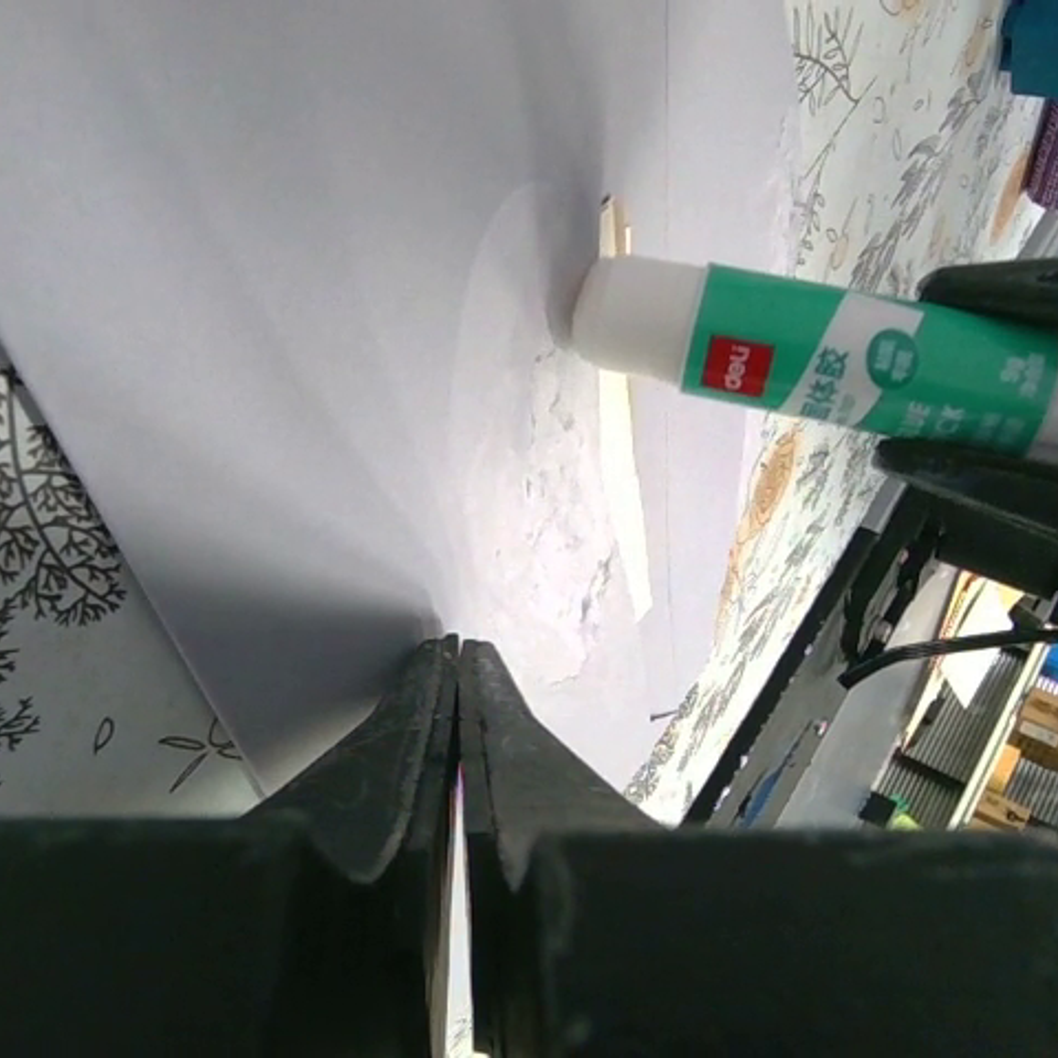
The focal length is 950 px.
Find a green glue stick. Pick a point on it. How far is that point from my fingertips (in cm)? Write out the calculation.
Where the fingertips would meet: at (455, 659), depth: about 14.9 cm
Green glue stick: at (902, 369), depth: about 12.7 cm
Ahead = object depth - fingertip depth = 12.7 - 14.9 = -2.2 cm
Right of the fingertips: about 6.1 cm
Down from the fingertips: about -4.2 cm
Distance = sqrt(ahead^2 + right^2 + down^2) = sqrt((-2.2)^2 + 6.1^2 + (-4.2)^2) = 7.7 cm
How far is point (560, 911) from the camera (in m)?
0.032
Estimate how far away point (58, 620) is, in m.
0.094
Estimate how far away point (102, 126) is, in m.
0.079
